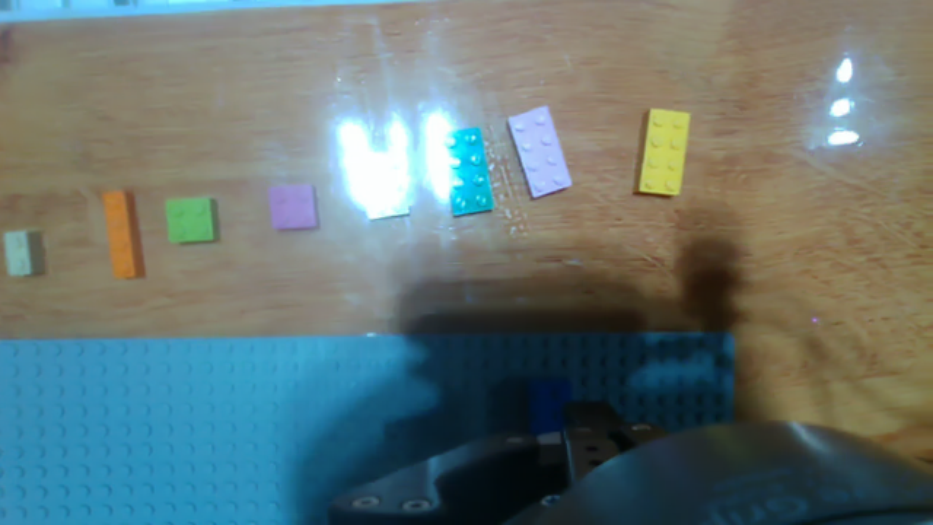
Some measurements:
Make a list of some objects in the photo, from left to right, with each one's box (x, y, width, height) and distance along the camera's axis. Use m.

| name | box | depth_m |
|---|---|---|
| blue lego baseplate | [0, 334, 735, 191] | 0.259 |
| white lego brick | [4, 230, 40, 47] | 0.244 |
| orange lego brick | [102, 191, 42, 88] | 0.244 |
| lime green lego brick | [166, 198, 50, 46] | 0.246 |
| purple lego brick | [268, 185, 50, 45] | 0.248 |
| white lego brick | [366, 203, 44, 17] | 0.252 |
| purple lego brick | [509, 106, 62, 92] | 0.255 |
| yellow lego brick | [639, 109, 52, 86] | 0.258 |

